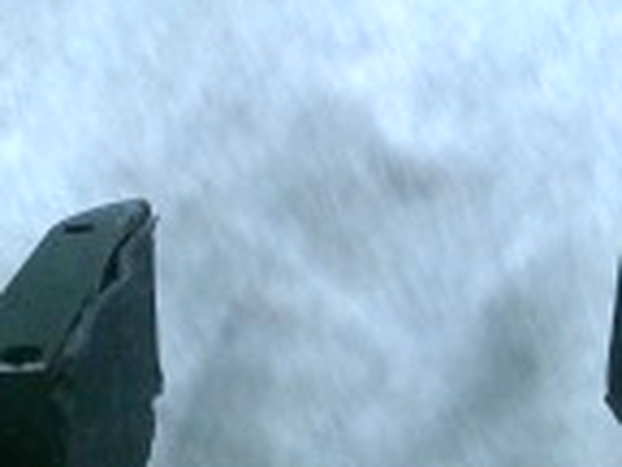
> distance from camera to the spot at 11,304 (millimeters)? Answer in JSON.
{"value_mm": 76}
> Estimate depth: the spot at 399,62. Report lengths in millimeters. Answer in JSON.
{"value_mm": 121}
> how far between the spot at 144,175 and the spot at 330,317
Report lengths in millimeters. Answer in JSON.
{"value_mm": 28}
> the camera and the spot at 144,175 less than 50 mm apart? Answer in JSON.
{"value": false}
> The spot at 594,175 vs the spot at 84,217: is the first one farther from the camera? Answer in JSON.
{"value": true}
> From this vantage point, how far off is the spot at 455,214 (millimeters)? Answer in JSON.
{"value_mm": 109}
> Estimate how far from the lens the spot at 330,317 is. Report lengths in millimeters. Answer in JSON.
{"value_mm": 100}
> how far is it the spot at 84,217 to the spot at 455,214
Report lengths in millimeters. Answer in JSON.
{"value_mm": 42}
